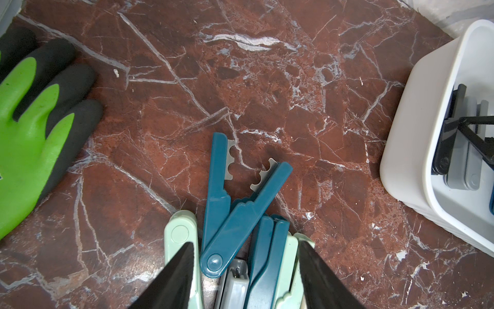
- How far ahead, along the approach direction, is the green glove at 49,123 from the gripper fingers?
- 90 millimetres
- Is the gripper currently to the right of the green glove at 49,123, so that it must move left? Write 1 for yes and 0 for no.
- 1
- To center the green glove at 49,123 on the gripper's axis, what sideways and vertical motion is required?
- left 180 millimetres, up 40 millimetres
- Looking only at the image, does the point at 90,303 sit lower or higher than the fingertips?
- lower
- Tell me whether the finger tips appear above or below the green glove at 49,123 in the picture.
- below
